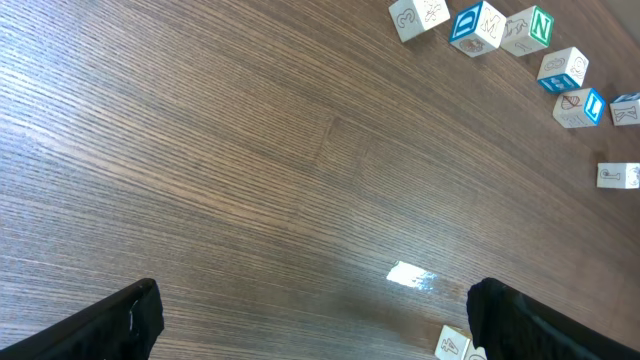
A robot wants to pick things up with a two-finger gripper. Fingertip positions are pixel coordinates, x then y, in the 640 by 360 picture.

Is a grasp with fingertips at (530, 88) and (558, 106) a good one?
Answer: No

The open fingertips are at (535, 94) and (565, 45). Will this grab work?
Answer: Yes

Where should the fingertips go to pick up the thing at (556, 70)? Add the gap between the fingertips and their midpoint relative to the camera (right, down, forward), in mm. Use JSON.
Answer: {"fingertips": [[553, 40], [554, 106]], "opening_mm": 69, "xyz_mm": [247, -114, 343]}

